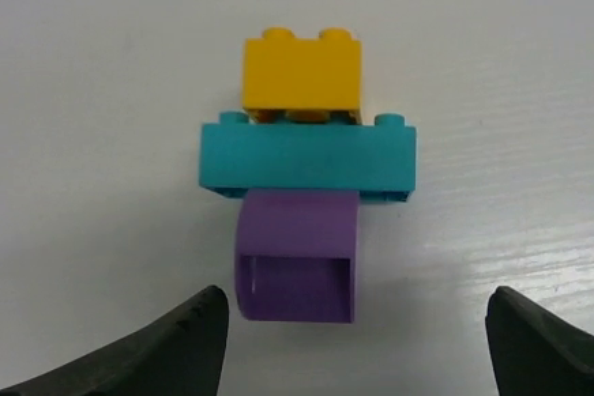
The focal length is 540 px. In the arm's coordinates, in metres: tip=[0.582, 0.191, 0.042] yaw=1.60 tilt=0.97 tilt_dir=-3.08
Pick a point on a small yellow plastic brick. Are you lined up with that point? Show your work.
Small yellow plastic brick: pixel (304, 79)
Going straight down, the gripper lands at: (356, 299)
Gap right in the picture ≈ -0.013 m
Gap up in the picture ≈ 0.059 m
Picture right, in the arm's axes = (cos(yaw), sin(yaw)) = (cos(1.60), sin(1.60)) = (-0.029, 1.000)
Picture up, in the arm's axes = (-sin(yaw), cos(yaw)) = (-1.000, -0.029)
Move = gap right × picture right + gap up × picture up = -0.013 × (-0.029, 1.000) + 0.059 × (-1.000, -0.029) = (-0.059, -0.015) m
Target = tip + move = (0.582, 0.191) + (-0.059, -0.015) = (0.523, 0.176) m
Length of the move = √((-0.059)² + (-0.015)²) = 0.061 m
Lined up (within 0.02 m)? 0.061 ≥ 0.02, so no
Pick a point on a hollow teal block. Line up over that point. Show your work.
Hollow teal block: pixel (245, 157)
Going straight down, the gripper lands at: (356, 299)
Gap right in the picture ≈ -0.032 m
Gap up in the picture ≈ 0.041 m
Picture right, in the arm's axes = (cos(yaw), sin(yaw)) = (cos(1.60), sin(1.60)) = (-0.029, 1.000)
Picture up, in the arm's axes = (-sin(yaw), cos(yaw)) = (-1.000, -0.029)
Move = gap right × picture right + gap up × picture up = -0.032 × (-0.029, 1.000) + 0.041 × (-1.000, -0.029) = (-0.040, -0.033) m
Target = tip + move = (0.582, 0.191) + (-0.040, -0.033) = (0.542, 0.158) m
Length of the move = √((-0.040)² + (-0.033)²) = 0.052 m
Lined up already (within 0.02 m)? 0.052 ≥ 0.02, so no
